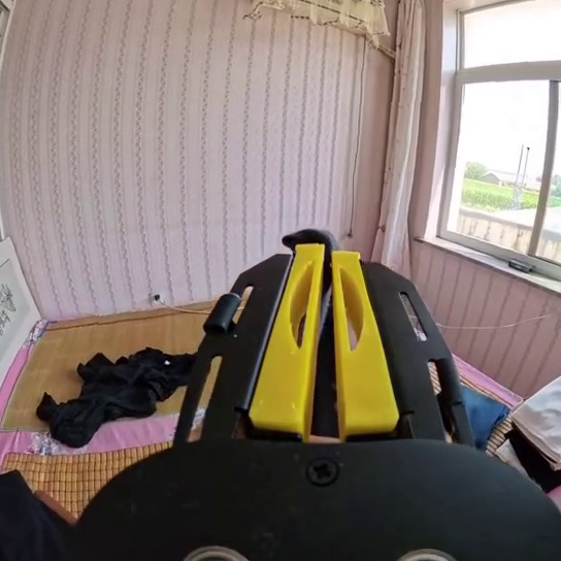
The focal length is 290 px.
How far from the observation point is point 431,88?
5.558 feet

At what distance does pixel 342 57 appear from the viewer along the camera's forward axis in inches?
68.37

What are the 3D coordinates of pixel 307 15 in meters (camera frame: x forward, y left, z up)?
(1.315, -0.096, 1.629)

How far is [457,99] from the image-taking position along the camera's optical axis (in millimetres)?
1666

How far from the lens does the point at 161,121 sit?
158.0 centimetres

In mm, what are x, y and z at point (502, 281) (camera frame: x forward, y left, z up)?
(1551, -1460, -45)

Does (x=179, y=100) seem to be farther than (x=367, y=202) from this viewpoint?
No

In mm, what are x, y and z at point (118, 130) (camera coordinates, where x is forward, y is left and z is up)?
(1508, 1046, 872)

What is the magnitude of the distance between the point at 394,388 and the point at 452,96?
2.516 meters

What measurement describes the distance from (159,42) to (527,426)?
2.638m

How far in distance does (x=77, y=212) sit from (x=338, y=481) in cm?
209.2

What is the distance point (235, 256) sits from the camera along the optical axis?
211.6 cm

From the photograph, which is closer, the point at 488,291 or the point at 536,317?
the point at 536,317

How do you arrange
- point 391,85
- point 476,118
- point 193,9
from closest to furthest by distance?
point 193,9
point 476,118
point 391,85

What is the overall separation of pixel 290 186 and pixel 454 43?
179.3 cm

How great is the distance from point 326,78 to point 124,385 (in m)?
2.293

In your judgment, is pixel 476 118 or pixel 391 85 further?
pixel 391 85

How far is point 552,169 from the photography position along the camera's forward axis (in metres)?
1.162

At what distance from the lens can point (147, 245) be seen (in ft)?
6.113

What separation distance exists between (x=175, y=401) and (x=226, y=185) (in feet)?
4.456

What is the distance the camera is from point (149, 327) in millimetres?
1756

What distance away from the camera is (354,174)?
2.189 metres

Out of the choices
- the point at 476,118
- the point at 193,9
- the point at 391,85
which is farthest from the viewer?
the point at 391,85
